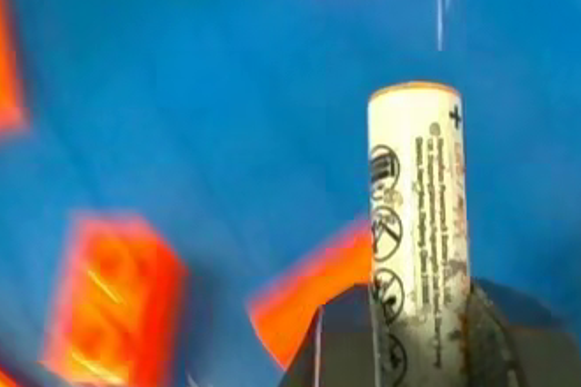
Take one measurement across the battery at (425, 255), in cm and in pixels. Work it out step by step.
Real size ≈ 1.3 cm
Edges: (374, 257), (468, 254)
Apparent size = √((468 - 374)² + (257 - 254)²) = 94 px
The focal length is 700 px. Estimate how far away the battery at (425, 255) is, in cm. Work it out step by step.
Depth = focal length × real size / apparent size = 700 × 1.3 / 94 = 9.7 cm
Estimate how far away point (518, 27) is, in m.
0.188
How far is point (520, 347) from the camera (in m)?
0.075
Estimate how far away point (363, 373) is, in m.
0.074
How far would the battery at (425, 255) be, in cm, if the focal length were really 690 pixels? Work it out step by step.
Depth = focal length × real size / apparent size = 690 × 1.3 / 94 = 9.5 cm
